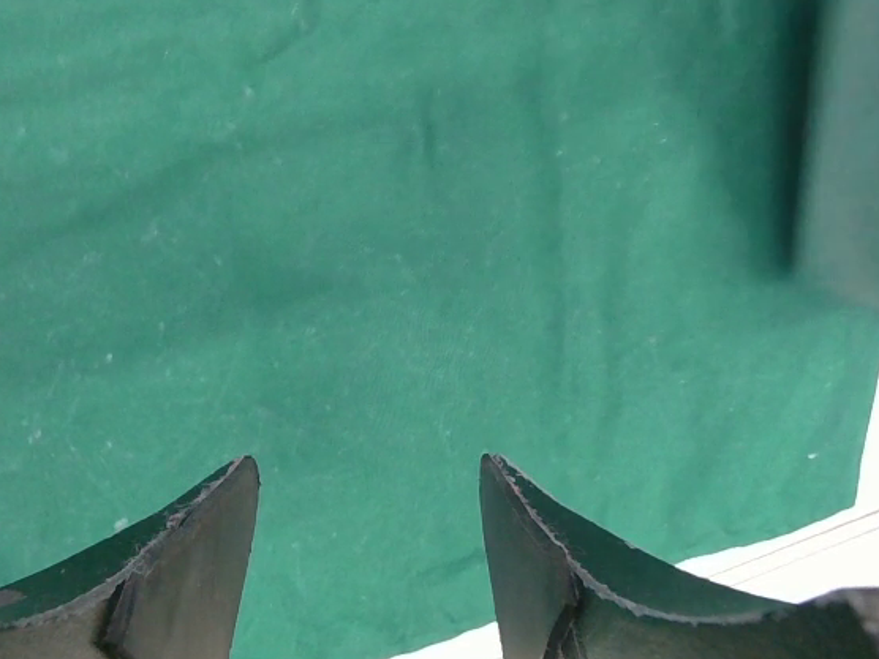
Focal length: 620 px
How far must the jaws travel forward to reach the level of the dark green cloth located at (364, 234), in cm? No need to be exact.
10 centimetres
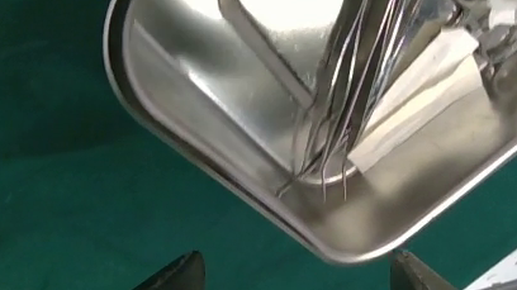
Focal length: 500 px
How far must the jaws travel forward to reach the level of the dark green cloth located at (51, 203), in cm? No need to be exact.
3 centimetres
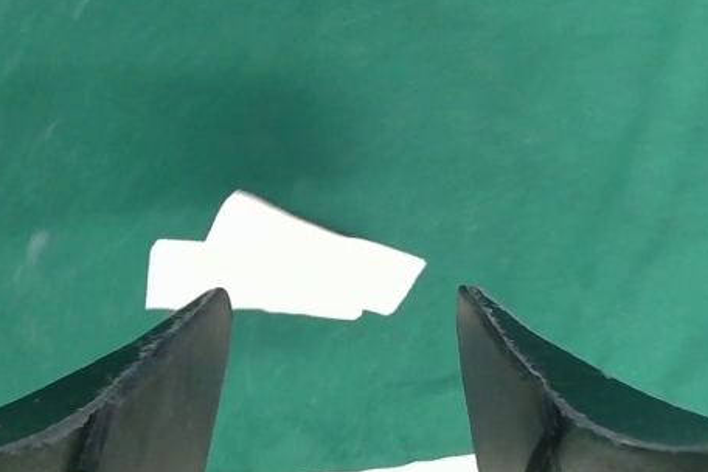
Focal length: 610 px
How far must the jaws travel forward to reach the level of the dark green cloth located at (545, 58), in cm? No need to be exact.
7 centimetres
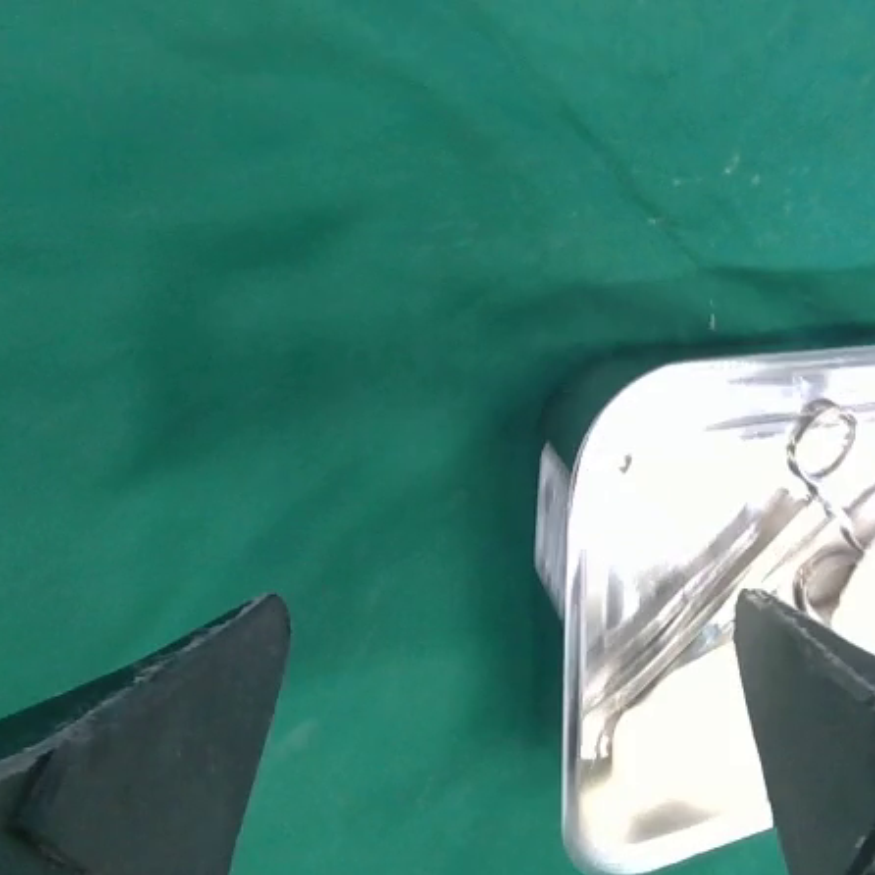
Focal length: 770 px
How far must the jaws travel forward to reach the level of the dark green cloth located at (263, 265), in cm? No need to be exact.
8 centimetres
